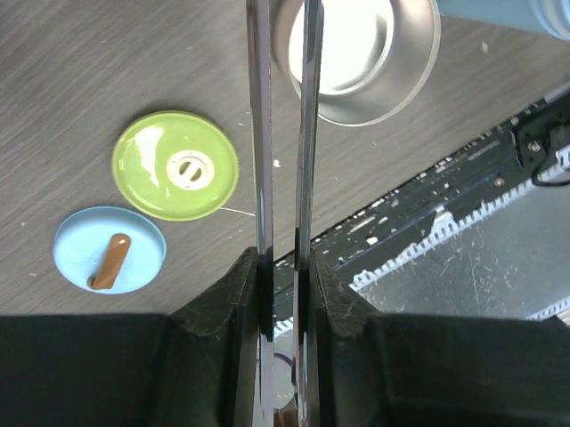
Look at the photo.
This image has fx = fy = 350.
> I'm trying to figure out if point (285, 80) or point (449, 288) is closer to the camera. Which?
point (285, 80)
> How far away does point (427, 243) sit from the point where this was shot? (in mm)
485 millimeters
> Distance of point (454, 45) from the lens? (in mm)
333 millimeters
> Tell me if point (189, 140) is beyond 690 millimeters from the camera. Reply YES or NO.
NO
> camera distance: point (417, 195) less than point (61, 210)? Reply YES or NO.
NO
